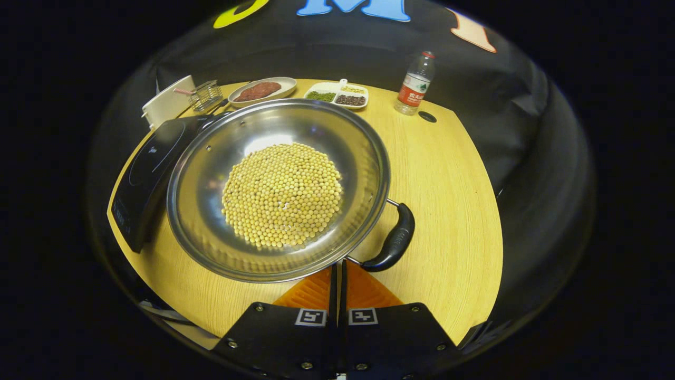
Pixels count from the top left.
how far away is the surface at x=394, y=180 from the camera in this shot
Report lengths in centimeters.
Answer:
25.3 centimeters
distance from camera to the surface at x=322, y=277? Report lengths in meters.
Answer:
0.110 meters
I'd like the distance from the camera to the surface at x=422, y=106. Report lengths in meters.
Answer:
0.409 meters
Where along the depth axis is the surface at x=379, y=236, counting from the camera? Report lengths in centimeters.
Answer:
20.1 centimeters
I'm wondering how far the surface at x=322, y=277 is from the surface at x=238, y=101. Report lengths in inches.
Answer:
19.5 inches
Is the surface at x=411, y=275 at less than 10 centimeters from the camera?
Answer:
no
